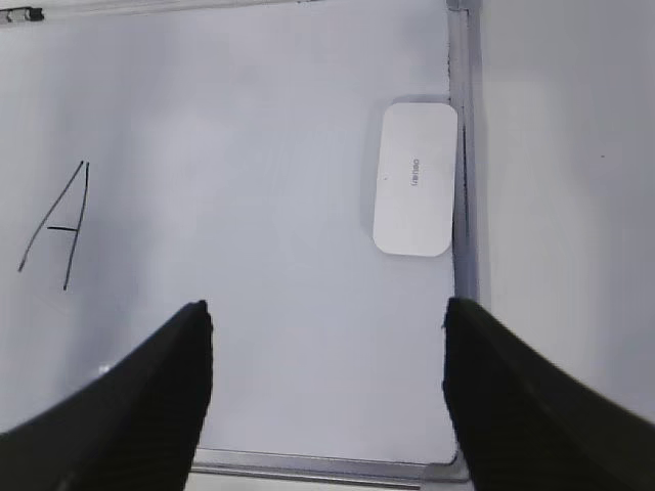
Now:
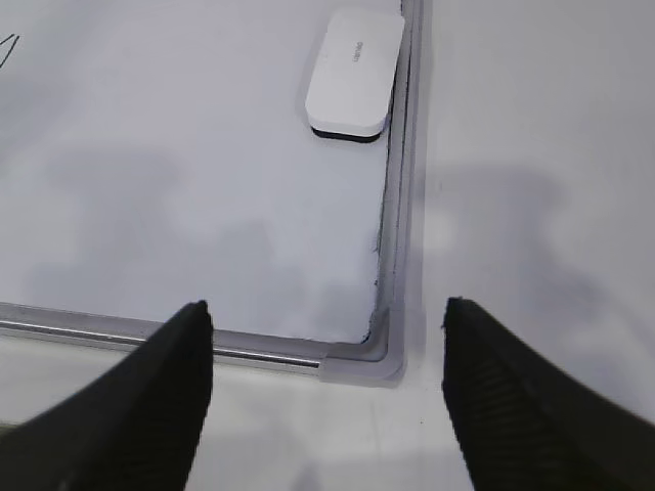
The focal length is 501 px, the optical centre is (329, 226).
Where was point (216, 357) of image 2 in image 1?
[338, 482]
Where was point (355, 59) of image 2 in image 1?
[414, 183]
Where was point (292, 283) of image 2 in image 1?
[386, 409]
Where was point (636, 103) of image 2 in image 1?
out of view
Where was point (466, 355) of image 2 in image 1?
on the gripper
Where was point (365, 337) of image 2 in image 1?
[454, 457]
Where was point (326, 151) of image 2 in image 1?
[396, 268]
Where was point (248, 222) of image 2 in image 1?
[339, 350]
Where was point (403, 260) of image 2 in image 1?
hidden
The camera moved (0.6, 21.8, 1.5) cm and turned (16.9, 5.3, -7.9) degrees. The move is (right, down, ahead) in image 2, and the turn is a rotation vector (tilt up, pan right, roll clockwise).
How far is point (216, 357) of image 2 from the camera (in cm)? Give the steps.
Same point in image 1: (338, 482)
Lens distortion: small
With the camera's turn undone = (338, 482) rotated by (-16.9, -5.3, 7.9) degrees = (232, 706)
Parallax in y = 706 - 357 = 349 px
Pixels from centre = 706 - 226 = 480 px
Depth = (focal length · move down - pixels from centre · move ahead) / parallax = (501 · 21.8 - 480 · 1.5) / 349 = (10921.8 - 720) / 349 = 10201.8 / 349 = 29.2 cm
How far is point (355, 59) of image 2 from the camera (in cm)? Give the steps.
Same point in image 1: (414, 183)
Lens distortion: small
With the camera's turn undone = (414, 183) rotated by (-16.9, -5.3, 7.9) degrees = (363, 341)
Parallax in y = 341 - 59 = 282 px
Pixels from centre = 341 - 226 = 115 px
Depth = (focal length · move down - pixels from centre · move ahead) / parallax = (501 · 21.8 - 115 · 1.5) / 282 = (10921.8 - 172.5) / 282 = 10749.3 / 282 = 38.1 cm
